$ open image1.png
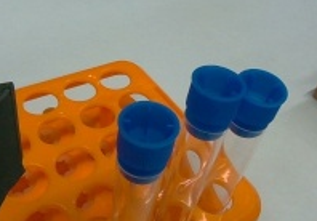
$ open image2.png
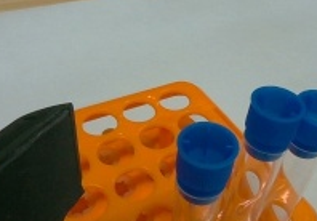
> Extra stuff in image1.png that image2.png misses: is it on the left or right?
right
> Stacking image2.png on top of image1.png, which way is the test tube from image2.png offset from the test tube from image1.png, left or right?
right
